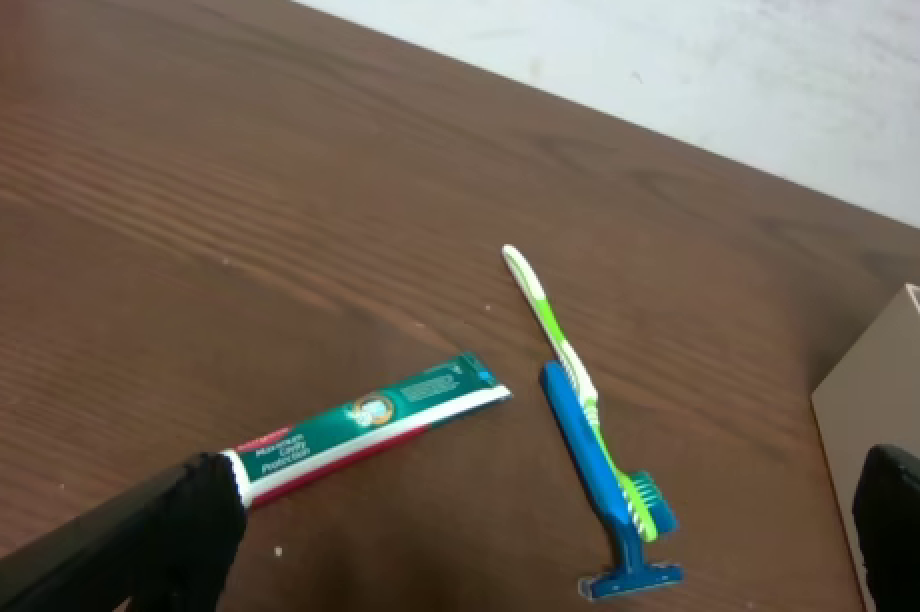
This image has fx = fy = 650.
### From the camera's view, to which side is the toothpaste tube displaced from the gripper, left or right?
Left.

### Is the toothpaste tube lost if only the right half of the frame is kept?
Yes.

